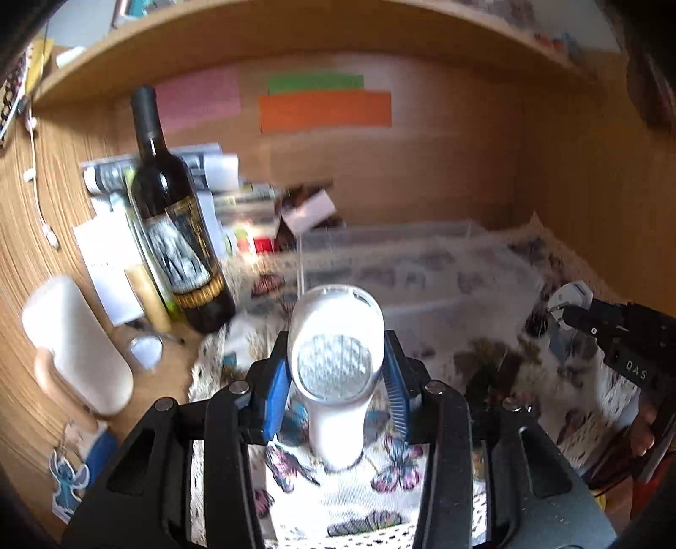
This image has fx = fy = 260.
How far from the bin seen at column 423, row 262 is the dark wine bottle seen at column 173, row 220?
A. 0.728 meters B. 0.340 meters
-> B
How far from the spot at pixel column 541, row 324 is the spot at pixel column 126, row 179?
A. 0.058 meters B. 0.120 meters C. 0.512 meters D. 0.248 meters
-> C
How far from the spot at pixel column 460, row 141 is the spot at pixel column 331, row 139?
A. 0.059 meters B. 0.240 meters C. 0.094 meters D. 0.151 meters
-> B
